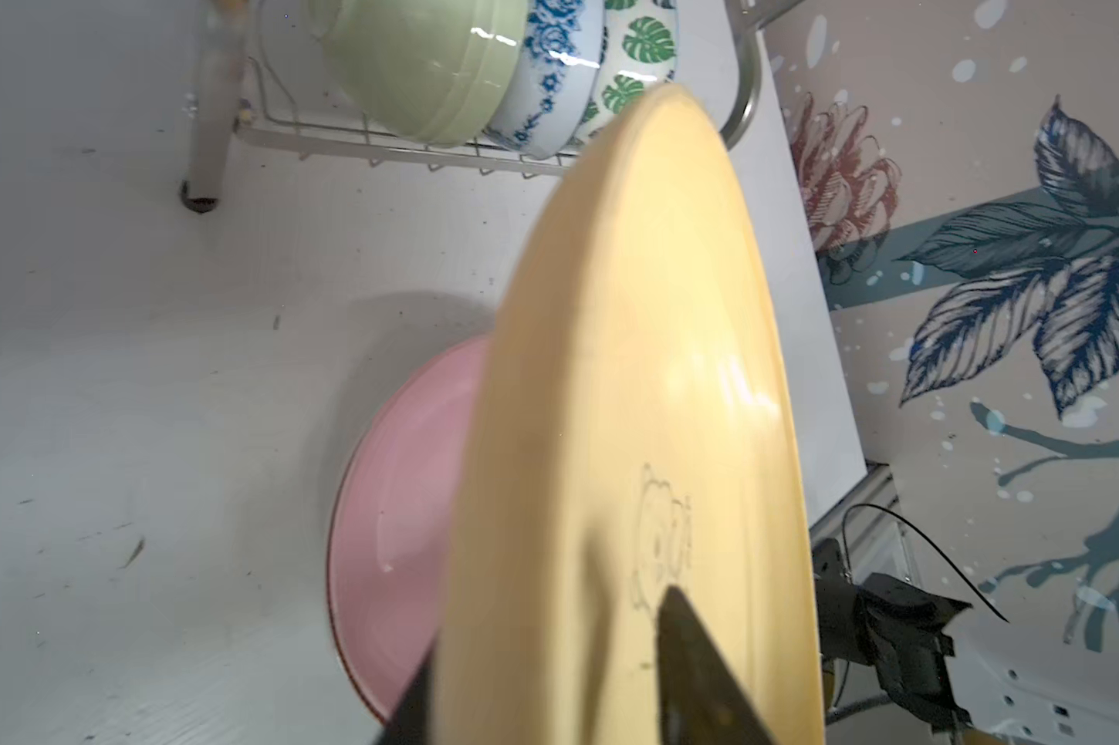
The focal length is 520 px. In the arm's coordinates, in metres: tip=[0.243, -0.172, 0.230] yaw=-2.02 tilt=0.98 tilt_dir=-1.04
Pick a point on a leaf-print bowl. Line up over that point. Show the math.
Leaf-print bowl: pixel (640, 45)
Going straight down, the gripper lands at: (562, 613)
Offset right in the picture ≈ 0.113 m
Offset up in the picture ≈ 0.232 m
Picture right, in the arm's axes = (cos(yaw), sin(yaw)) = (cos(-2.02), sin(-2.02)) = (-0.434, -0.901)
Picture up, in the arm's axes = (-sin(yaw), cos(yaw)) = (0.901, -0.434)
Move = offset right * picture right + offset up * picture up = 0.113 * (-0.434, -0.901) + 0.232 * (0.901, -0.434) = (0.160, -0.203) m
Target = tip + move = (0.243, -0.172) + (0.160, -0.203) = (0.403, -0.375) m
Length of the move = sqrt(0.160^2 + (-0.203)^2) = 0.258 m
Lined up already (within 0.02 m)? 0.258 >= 0.02, so no
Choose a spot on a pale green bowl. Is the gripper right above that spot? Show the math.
Pale green bowl: pixel (415, 5)
Going straight down, the gripper lands at: (562, 613)
Offset right in the picture ≈ -0.005 m
Offset up in the picture ≈ 0.192 m
Picture right, in the arm's axes = (cos(yaw), sin(yaw)) = (cos(-2.02), sin(-2.02)) = (-0.434, -0.901)
Picture up, in the arm's axes = (-sin(yaw), cos(yaw)) = (0.901, -0.434)
Move = offset right * picture right + offset up * picture up = -0.005 * (-0.434, -0.901) + 0.192 * (0.901, -0.434) = (0.175, -0.079) m
Target = tip + move = (0.243, -0.172) + (0.175, -0.079) = (0.418, -0.251) m
Length of the move = sqrt(0.175^2 + (-0.079)^2) = 0.192 m
Lined up (within 0.02 m)? 0.192 >= 0.02, so no
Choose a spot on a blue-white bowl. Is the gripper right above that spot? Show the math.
Blue-white bowl: pixel (558, 36)
Going straight down, the gripper lands at: (562, 613)
Offset right in the picture ≈ 0.060 m
Offset up in the picture ≈ 0.210 m
Picture right, in the arm's axes = (cos(yaw), sin(yaw)) = (cos(-2.02), sin(-2.02)) = (-0.434, -0.901)
Picture up, in the arm's axes = (-sin(yaw), cos(yaw)) = (0.901, -0.434)
Move = offset right * picture right + offset up * picture up = 0.060 * (-0.434, -0.901) + 0.210 * (0.901, -0.434) = (0.163, -0.145) m
Target = tip + move = (0.243, -0.172) + (0.163, -0.145) = (0.406, -0.317) m
Length of the move = sqrt(0.163^2 + (-0.145)^2) = 0.218 m
Lined up (within 0.02 m)? 0.218 >= 0.02, so no
